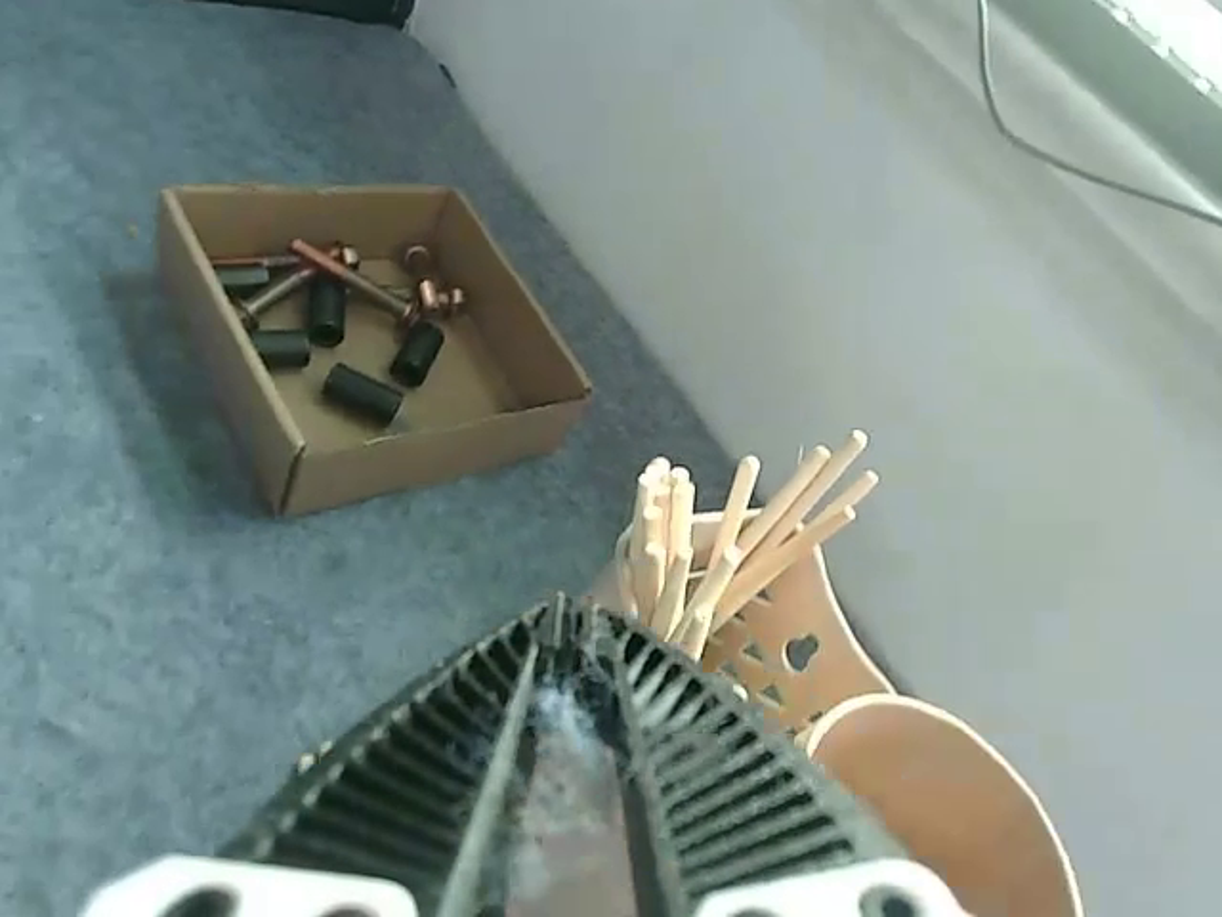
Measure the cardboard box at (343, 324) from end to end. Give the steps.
Physical span ≈ 15.6 cm
Edges: (205, 362), (518, 278)
Span in the image = √((518 − 205)² + (362 − 278)²) = 324 px
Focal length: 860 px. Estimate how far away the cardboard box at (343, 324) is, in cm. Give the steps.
Depth = focal length × physical span ÷ span in the image = 860 × 15.6 ÷ 324 = 41.4 cm
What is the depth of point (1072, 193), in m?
0.361
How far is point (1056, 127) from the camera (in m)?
0.324
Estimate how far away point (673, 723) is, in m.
0.100
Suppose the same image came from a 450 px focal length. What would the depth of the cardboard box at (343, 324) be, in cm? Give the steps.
Depth = focal length × physical span ÷ span in the image = 450 × 15.6 ÷ 324 = 21.7 cm
